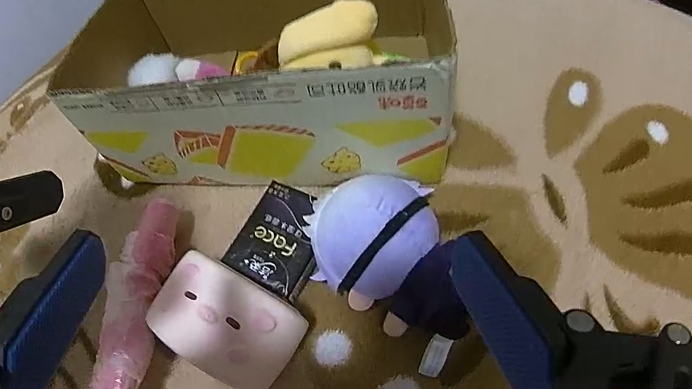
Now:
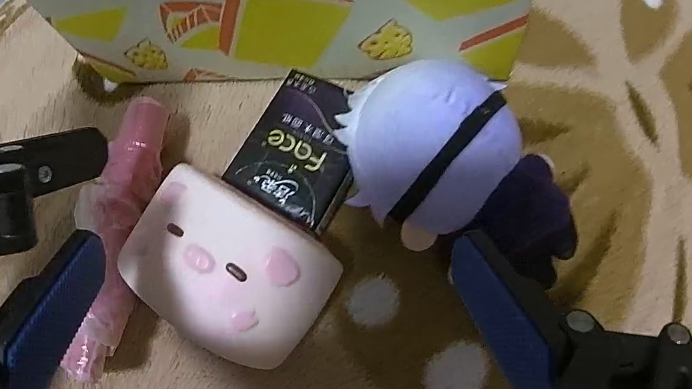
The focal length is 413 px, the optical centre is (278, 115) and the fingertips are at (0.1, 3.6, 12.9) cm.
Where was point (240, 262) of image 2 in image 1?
[236, 316]
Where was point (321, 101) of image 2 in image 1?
[293, 205]
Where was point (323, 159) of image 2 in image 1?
[294, 248]
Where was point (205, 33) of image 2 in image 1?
[207, 152]
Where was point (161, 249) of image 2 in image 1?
[179, 308]
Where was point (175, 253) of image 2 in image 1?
[190, 311]
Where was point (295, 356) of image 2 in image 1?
[276, 386]
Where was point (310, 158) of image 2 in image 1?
[285, 247]
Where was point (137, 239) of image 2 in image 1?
[160, 302]
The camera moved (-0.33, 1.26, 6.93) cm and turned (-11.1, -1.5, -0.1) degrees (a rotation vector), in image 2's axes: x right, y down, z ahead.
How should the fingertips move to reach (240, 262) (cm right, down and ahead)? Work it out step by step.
In image 1: (236, 316)
Lens distortion: too large to triangulate
Depth ~ 12.6 cm
Right of the camera ~ -1.2 cm
Down from the camera ~ 4.7 cm
From the fingertips = (right, down, depth) - fingertips = (-1.2, 4.7, 12.6) - (0.1, 3.6, 12.9) = (-1.3, 1.1, -0.3) cm
Between the fingers? yes
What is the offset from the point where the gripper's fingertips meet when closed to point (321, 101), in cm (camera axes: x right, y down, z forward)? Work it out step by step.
In image 1: (293, 205)
Lens distortion: too large to triangulate
Depth ~ 18.2 cm
Right of the camera = (x - centre x) * depth / focal length = (321 - 278) * 18.2 / 413 = 1.9 cm
Down from the camera = (y - centre y) * depth / focal length = (101 - 115) * 18.2 / 413 = -0.6 cm
From the fingertips = (right, down, depth) - fingertips = (1.9, -0.6, 18.2) - (0.1, 3.6, 12.9) = (1.8, -4.2, 5.3) cm
Between the fingers? no
